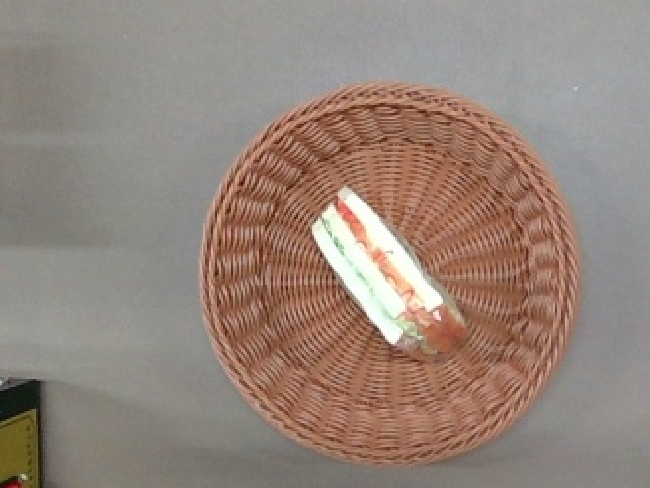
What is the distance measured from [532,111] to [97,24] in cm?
36.2

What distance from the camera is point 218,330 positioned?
617 mm

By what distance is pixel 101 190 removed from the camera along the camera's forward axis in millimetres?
689

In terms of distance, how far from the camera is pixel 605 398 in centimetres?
61.4

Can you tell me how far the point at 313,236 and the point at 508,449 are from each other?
24.5cm

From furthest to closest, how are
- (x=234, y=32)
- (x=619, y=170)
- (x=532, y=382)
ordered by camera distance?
(x=234, y=32) > (x=619, y=170) > (x=532, y=382)

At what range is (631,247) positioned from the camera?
61.1cm

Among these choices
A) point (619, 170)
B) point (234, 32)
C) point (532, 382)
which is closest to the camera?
point (532, 382)

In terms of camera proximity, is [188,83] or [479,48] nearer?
[479,48]

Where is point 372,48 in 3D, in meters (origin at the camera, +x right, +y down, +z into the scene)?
(0.041, -0.157, 0.649)

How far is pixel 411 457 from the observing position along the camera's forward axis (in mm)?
588

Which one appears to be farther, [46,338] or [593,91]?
[46,338]

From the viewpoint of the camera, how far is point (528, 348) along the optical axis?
592mm

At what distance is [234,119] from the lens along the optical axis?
669 millimetres

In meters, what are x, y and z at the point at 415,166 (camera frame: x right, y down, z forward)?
(0.075, -0.062, 0.631)

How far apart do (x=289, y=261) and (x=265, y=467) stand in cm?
18.1

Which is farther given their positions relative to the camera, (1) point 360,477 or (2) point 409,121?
(1) point 360,477

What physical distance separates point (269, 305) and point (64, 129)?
22.4cm

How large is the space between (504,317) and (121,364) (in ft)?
1.085

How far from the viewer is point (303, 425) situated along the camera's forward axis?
0.610 meters

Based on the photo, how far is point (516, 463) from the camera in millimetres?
627

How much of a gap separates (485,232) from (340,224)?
122 mm

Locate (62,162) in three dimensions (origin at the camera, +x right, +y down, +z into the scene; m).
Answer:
(-0.214, -0.064, 0.695)
